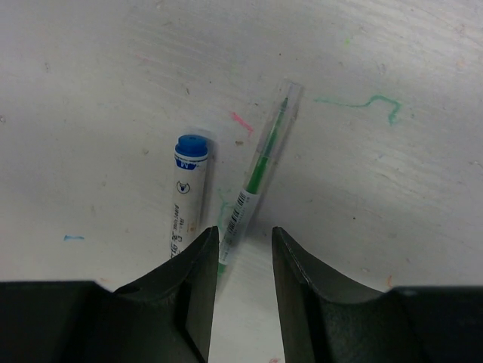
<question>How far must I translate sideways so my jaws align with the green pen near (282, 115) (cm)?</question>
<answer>The lateral offset of the green pen near (282, 115) from the gripper fingertips is 1.7 cm right.</answer>
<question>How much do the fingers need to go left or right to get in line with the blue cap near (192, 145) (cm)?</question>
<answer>In the left-right direction, the blue cap near (192, 145) is displaced from the claw by 2.4 cm left.</answer>
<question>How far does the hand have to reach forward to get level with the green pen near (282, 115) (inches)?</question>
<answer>Along where the gripper points, the separation between its tips and the green pen near (282, 115) is 1.0 in.</answer>
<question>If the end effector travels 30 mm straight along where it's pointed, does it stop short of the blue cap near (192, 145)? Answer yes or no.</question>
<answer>no</answer>
